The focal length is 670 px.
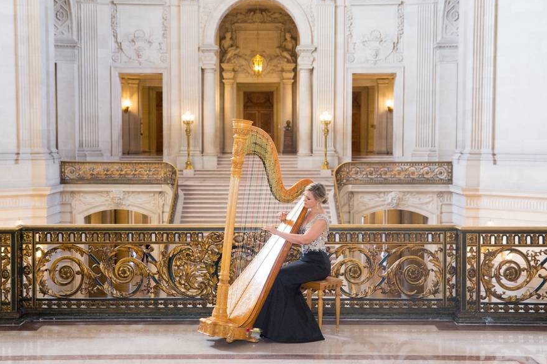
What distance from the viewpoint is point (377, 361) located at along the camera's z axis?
17.7ft

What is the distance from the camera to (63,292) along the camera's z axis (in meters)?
6.70

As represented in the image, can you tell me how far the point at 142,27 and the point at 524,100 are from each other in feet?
38.2

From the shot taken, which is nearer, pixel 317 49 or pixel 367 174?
pixel 367 174

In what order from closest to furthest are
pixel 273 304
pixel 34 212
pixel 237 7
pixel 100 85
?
pixel 273 304, pixel 34 212, pixel 100 85, pixel 237 7

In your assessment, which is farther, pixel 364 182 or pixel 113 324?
pixel 364 182

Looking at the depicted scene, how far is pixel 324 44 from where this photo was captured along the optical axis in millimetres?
20411

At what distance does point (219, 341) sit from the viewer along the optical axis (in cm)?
580

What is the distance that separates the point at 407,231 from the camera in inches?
258

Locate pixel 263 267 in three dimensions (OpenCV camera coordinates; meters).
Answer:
(-0.09, 0.75, 5.87)

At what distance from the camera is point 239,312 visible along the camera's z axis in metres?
5.62

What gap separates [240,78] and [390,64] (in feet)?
20.0

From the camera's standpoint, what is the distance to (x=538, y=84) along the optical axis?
43.5 feet

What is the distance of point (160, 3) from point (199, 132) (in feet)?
13.3

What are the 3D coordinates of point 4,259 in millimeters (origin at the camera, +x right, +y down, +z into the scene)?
(-2565, 736, 6372)

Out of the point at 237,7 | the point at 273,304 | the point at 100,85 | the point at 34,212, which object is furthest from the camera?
the point at 237,7

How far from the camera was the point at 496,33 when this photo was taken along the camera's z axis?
1403 centimetres

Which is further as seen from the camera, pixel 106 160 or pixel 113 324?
pixel 106 160

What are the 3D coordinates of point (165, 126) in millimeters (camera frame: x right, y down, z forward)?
(-3327, -1716, 20576)

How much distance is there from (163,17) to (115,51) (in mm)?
1769

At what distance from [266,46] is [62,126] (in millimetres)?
7968

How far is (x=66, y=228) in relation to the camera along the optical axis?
6.56m

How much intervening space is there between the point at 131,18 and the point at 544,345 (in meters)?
17.0
